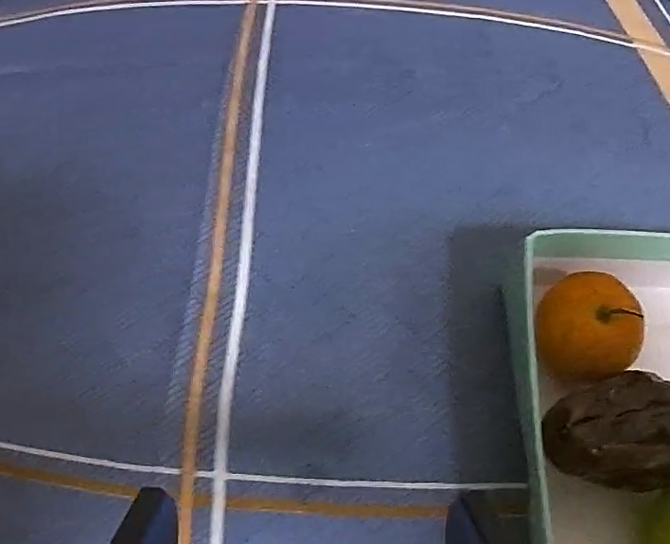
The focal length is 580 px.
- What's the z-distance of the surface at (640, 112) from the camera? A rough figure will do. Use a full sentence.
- The range from the camera to the surface at (640, 112) is 24 centimetres.
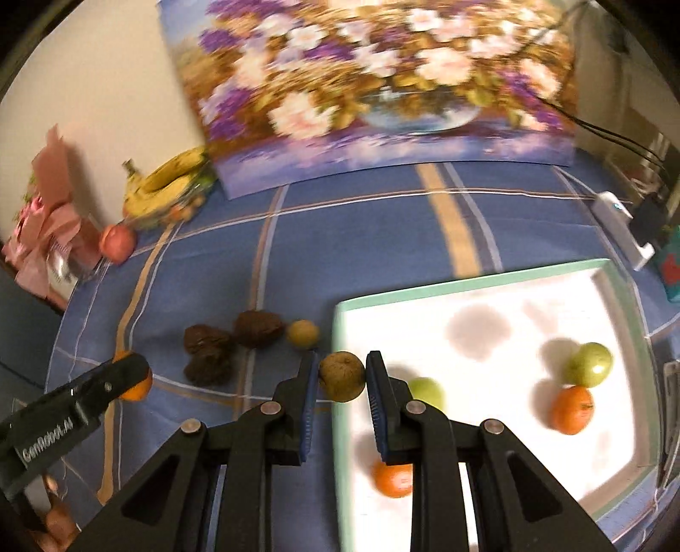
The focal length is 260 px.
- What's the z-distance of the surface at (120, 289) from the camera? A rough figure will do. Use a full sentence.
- The range from the camera to the surface at (120, 289) is 34 centimetres.
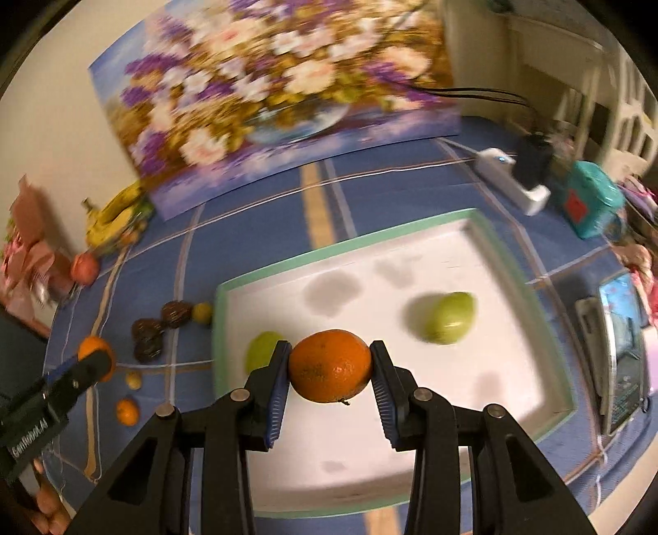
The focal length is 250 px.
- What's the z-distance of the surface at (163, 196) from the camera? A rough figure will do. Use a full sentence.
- The range from the camera to the surface at (163, 196) is 38 centimetres.
